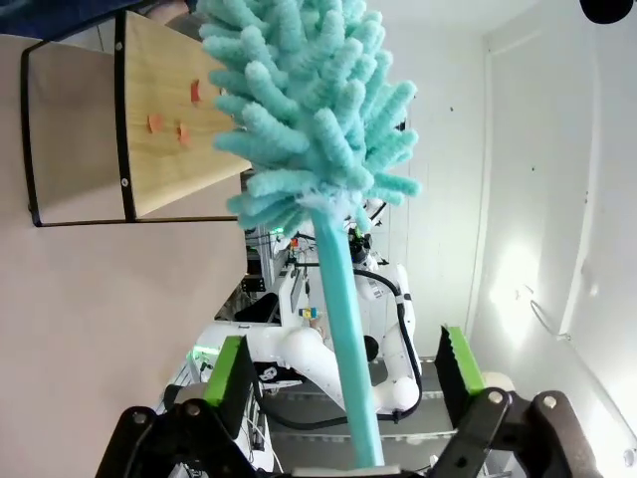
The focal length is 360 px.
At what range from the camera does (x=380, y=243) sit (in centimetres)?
381.1

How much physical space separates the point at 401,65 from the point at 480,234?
1.93m

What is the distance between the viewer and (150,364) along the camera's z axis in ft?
1.91

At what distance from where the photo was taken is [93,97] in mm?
413

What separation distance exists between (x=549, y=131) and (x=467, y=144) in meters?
1.25

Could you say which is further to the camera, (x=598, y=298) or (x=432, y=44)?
(x=432, y=44)

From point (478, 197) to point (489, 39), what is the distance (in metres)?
1.62

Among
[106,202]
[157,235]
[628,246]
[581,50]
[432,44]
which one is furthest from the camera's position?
[432,44]

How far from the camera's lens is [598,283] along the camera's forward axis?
1661 millimetres

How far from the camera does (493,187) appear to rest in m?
3.27

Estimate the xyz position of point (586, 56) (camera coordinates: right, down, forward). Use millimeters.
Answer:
(1544, -1088, 1464)

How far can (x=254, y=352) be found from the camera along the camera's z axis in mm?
1047

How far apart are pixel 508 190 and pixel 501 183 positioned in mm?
171

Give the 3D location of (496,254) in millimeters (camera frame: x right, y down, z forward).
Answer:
(1763, 97, 3317)

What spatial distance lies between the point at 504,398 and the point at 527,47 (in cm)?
298.0

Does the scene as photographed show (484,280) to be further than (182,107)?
Yes

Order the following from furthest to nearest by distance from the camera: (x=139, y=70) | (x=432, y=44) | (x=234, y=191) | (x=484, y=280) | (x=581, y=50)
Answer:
1. (x=484, y=280)
2. (x=432, y=44)
3. (x=581, y=50)
4. (x=234, y=191)
5. (x=139, y=70)

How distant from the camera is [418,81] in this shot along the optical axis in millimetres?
3177

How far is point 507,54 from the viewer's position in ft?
8.19

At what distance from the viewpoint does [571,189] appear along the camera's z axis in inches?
75.25

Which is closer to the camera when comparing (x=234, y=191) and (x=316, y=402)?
(x=234, y=191)

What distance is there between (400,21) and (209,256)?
3049 mm

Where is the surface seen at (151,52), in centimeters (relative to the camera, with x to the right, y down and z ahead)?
(-17.1, -19.6, 30.4)
